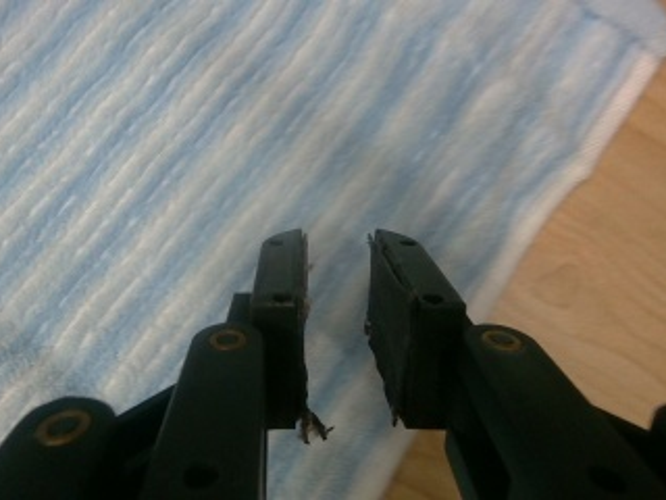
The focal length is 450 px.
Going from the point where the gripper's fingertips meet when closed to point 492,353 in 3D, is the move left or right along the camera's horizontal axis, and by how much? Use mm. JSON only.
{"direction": "right", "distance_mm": 25}

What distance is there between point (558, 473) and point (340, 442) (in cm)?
8.4

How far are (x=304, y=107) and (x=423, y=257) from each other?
7.2cm

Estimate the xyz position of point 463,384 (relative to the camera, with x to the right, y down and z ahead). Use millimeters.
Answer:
(20, 21, 74)

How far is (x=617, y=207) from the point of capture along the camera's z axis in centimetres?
14.4

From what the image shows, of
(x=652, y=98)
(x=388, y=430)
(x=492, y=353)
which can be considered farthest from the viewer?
(x=652, y=98)

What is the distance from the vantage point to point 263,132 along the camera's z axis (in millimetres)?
138

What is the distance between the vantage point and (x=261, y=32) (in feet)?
0.47

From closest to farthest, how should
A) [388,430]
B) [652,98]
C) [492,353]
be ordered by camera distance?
[492,353] < [388,430] < [652,98]

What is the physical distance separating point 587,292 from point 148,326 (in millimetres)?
128

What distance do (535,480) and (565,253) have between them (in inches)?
4.10

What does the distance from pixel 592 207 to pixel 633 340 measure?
0.04 m

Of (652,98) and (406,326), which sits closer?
(406,326)

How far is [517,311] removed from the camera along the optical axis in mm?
136

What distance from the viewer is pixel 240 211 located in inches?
5.27

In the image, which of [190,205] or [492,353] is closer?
[492,353]

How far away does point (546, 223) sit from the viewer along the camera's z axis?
141 millimetres

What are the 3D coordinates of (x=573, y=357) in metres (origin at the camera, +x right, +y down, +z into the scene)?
(0.068, 0.031, 0.136)

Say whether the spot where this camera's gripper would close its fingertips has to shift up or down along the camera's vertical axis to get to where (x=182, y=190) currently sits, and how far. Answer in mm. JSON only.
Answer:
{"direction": "up", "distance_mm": 24}

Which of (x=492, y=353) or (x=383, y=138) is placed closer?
(x=492, y=353)

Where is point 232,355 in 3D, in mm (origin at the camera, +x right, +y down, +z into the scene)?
(-15, 16, 68)

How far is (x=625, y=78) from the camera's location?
15.1 cm

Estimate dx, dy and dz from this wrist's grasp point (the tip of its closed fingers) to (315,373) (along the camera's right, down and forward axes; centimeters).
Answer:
(-0.4, 2.9, 1.6)

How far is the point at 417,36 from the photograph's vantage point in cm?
14.8

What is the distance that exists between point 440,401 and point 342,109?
0.310 ft

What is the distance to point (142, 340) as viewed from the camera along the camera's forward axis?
12.6 cm

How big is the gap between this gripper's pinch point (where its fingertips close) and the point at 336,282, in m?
0.02
